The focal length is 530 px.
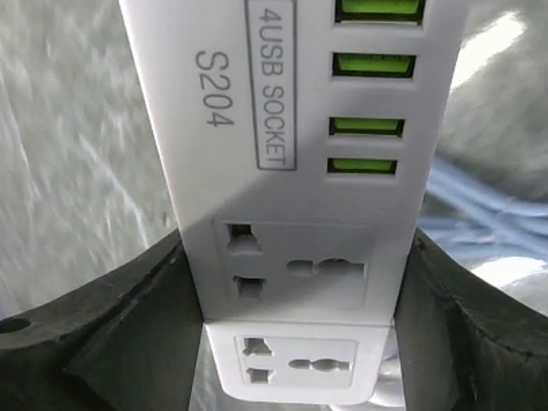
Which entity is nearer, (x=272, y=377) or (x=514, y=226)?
(x=272, y=377)

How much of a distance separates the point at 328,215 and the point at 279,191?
0.01 meters

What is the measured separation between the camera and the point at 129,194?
0.51m

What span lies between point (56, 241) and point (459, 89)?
0.52 m

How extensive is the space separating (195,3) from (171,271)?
5.7 cm

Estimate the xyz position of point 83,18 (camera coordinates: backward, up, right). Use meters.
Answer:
(-0.448, 0.157, -0.160)

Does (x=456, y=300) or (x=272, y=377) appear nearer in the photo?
(x=456, y=300)

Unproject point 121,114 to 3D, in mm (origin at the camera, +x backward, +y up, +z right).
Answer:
(-467, 79, -132)

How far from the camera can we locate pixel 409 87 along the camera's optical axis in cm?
8.1

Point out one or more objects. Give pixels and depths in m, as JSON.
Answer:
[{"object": "white socket strip", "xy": [282, 45], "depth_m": 0.077}]

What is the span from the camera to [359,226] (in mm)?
107

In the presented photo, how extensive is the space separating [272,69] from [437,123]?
0.03 metres

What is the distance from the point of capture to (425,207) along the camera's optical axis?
313 mm

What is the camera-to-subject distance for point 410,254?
115 millimetres

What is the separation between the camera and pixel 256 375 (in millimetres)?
167

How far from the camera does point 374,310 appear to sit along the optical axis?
0.13 m

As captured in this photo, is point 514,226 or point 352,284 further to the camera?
point 514,226

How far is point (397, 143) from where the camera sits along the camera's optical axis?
0.294 feet
